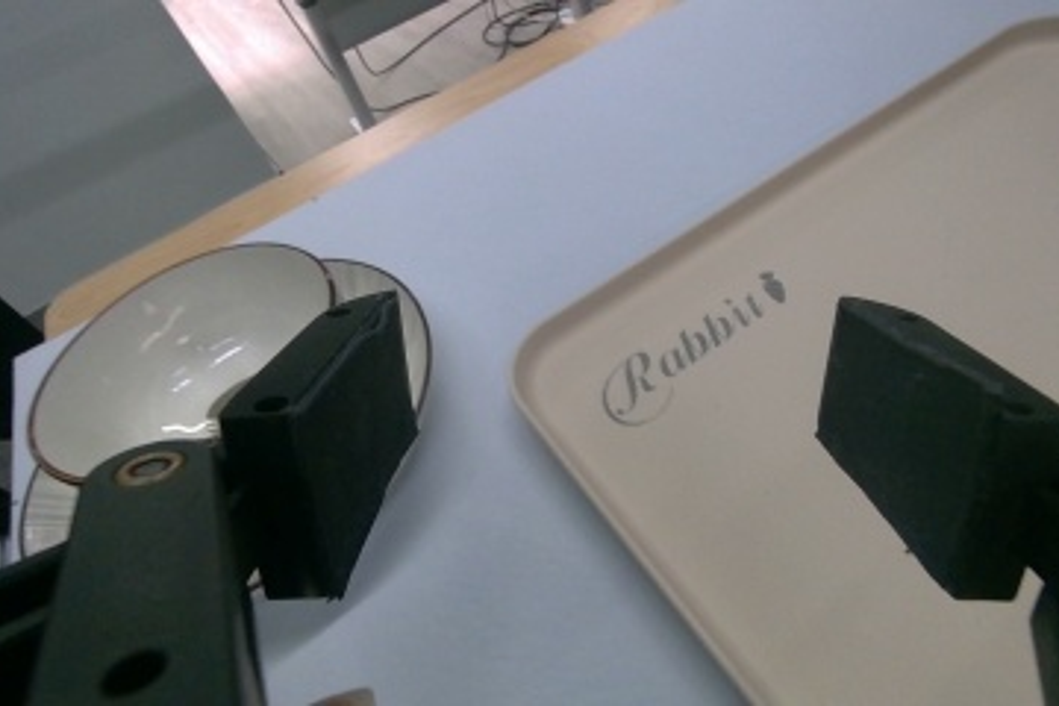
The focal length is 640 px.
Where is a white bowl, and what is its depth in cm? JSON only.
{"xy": [142, 380], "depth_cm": 25.8}
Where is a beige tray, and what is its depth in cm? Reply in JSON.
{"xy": [995, 210], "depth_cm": 28.3}
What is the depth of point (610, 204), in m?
0.351
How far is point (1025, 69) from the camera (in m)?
0.343
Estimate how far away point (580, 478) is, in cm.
23.0
